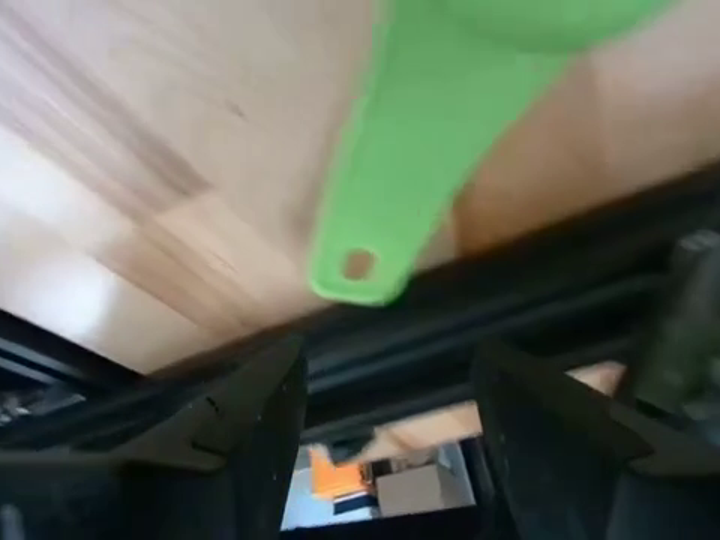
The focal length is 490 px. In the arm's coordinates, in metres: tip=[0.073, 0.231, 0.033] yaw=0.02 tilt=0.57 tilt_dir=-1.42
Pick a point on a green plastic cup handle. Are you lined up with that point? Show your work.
Green plastic cup handle: pixel (431, 152)
Spot straight below the gripper: (373, 233)
Error right in the image ≈ 0.013 m
Error up in the image ≈ 0.024 m
Image right, in the arm's axes = (cos(yaw), sin(yaw)) = (cos(0.02), sin(0.02)) = (1.000, 0.020)
Image up, in the arm's axes = (-sin(yaw), cos(yaw)) = (-0.020, 1.000)
Move = error right × image right + error up × image up = 0.013 × (1.000, 0.020) + 0.024 × (-0.020, 1.000) = (0.013, 0.024) m
New position = tip + move = (0.073, 0.231) + (0.013, 0.024) = (0.086, 0.255) m
Distance to move = √(0.013² + 0.024²) = 0.027 m
Lined up (within 0.02 m)? 0.027 ≥ 0.02, so no
